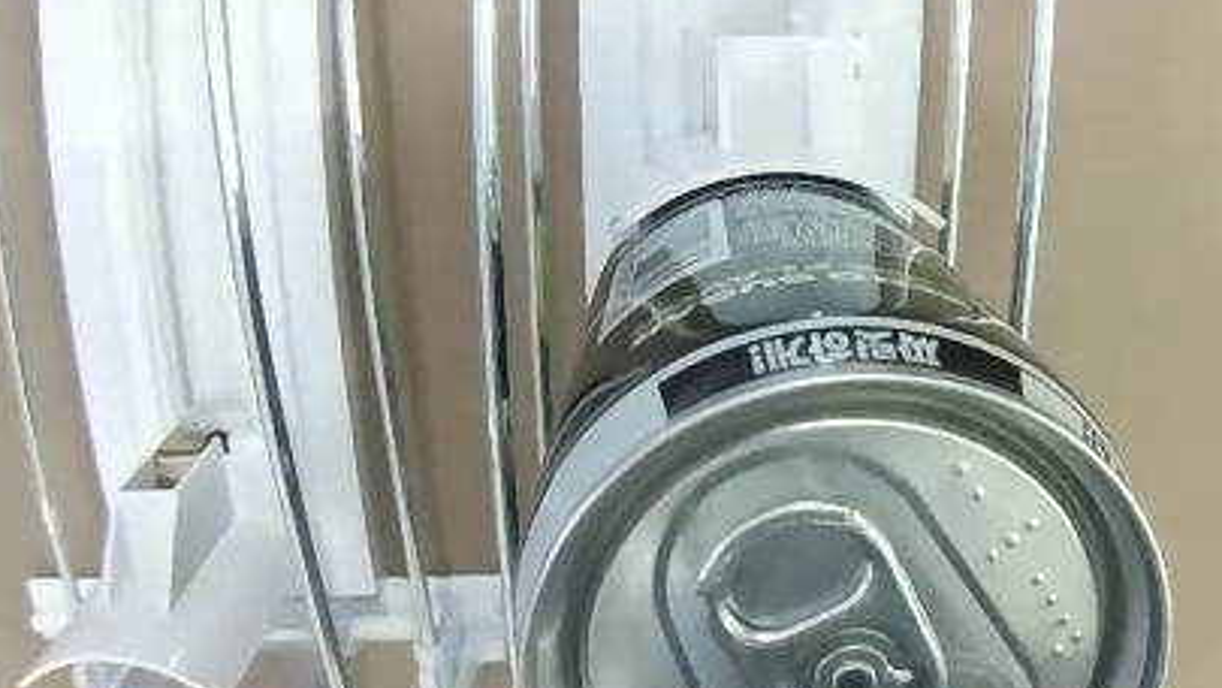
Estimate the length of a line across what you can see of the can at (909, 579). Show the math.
Physical size: about 5.4 cm
Edges: (547, 476), (1165, 653)
Apparent size = sqrt((1165 - 547)^2 + (653 - 476)^2) = 643 px
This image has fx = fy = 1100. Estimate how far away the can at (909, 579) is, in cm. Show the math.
Depth = focal length * physical size / apparent size = 1100 * 5.4 / 643 = 9.2 cm
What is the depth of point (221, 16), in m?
0.183
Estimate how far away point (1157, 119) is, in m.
0.210
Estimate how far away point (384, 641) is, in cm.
25.4
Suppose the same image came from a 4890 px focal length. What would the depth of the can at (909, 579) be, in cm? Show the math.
Depth = focal length * physical size / apparent size = 4890 * 5.4 / 643 = 41.1 cm
